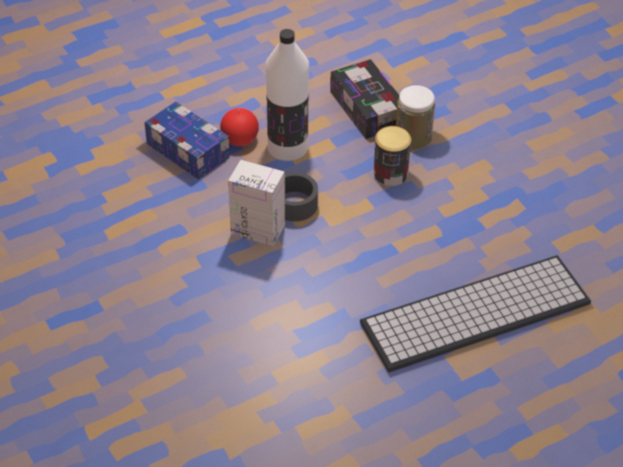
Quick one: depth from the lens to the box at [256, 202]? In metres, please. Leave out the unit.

2.61

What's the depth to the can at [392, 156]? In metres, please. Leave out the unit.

2.74

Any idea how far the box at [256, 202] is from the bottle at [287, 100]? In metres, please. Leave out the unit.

0.25

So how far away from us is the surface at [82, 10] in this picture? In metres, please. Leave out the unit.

3.20

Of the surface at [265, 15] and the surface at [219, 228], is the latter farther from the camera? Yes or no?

No

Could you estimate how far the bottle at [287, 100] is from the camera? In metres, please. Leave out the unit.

2.73

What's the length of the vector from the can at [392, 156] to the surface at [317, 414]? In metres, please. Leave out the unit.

0.61

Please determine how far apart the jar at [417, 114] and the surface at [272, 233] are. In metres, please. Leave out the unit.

0.42

